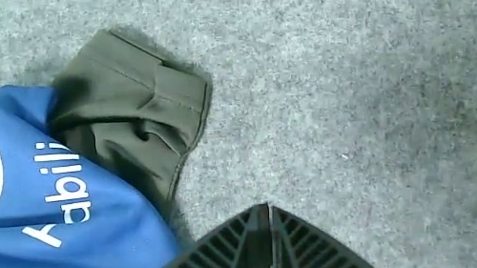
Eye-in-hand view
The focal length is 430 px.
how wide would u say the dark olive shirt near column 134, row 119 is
around 8.3 centimetres
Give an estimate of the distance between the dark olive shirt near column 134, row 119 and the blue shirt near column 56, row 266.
around 7.7 centimetres
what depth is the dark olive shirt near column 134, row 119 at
around 22.2 centimetres
